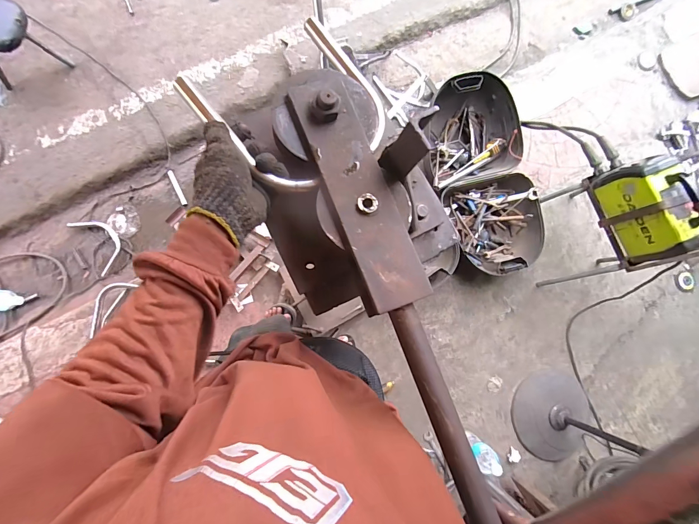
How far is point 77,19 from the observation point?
4.644 ft

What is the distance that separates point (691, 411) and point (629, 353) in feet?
1.044

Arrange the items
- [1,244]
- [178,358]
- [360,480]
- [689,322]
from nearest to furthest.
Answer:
[360,480], [178,358], [1,244], [689,322]

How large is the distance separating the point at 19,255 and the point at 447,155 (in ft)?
5.936

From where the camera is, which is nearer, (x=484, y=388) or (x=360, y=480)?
(x=360, y=480)

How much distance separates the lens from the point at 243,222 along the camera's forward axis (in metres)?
0.349

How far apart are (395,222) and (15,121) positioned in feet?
5.971

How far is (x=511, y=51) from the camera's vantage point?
1753mm

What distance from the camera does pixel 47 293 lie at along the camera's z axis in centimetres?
137.0

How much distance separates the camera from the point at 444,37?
1.719m

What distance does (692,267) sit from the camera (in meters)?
1.558

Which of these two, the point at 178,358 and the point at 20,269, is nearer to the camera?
the point at 178,358

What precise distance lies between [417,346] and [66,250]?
63.74 inches

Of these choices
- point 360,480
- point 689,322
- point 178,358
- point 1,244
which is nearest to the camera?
point 360,480

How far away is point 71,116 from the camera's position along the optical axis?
139.4cm

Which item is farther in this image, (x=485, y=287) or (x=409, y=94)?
(x=409, y=94)

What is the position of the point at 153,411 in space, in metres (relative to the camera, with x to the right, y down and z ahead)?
(-0.162, 0.124, 0.275)

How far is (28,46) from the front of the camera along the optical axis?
1350mm

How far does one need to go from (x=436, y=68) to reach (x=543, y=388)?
1577 mm

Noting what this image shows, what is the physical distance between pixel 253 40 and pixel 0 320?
5.185 feet

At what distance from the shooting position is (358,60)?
1581mm

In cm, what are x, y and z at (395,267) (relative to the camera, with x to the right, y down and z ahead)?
(5.1, 0.6, 37.2)

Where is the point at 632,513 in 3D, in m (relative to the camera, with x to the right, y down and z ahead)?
(0.166, 0.147, 0.199)
